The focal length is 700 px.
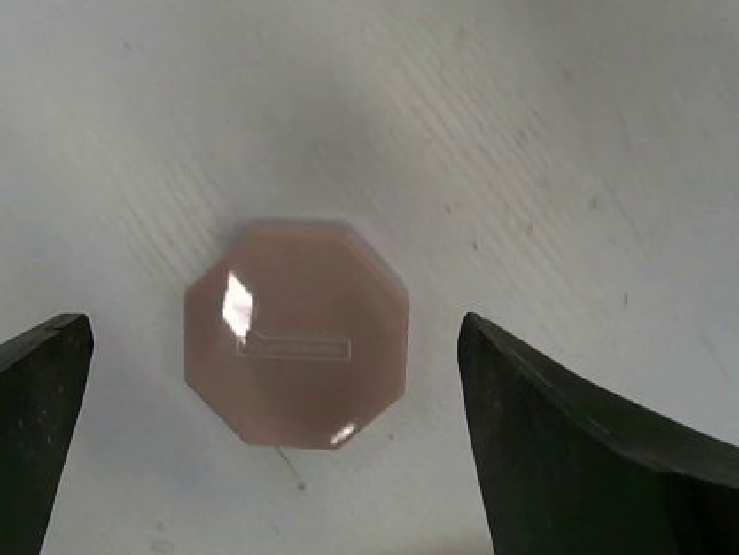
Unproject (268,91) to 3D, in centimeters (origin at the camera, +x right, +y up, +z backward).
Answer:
(-3.1, 5.6, -20.7)

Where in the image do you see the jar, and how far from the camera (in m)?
(319,353), 0.195 m

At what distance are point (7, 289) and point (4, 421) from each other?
5.09 inches

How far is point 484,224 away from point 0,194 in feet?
0.504

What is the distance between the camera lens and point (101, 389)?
0.740 ft

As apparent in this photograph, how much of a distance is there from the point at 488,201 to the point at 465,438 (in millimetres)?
78

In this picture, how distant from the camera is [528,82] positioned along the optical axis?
208 mm

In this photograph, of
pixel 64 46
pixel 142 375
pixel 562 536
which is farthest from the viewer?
pixel 142 375

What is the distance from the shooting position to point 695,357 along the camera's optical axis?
0.745ft

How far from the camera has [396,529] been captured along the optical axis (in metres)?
0.238

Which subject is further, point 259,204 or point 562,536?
point 259,204

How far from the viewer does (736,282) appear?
0.222 meters

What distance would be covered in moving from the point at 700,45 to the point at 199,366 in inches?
6.76

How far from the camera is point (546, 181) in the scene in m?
0.215

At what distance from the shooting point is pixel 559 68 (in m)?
0.208

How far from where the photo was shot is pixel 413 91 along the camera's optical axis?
0.208 metres

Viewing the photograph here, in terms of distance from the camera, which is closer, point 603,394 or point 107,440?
point 603,394

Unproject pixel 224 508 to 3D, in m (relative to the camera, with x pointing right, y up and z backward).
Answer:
(-0.050, -0.079, -0.235)
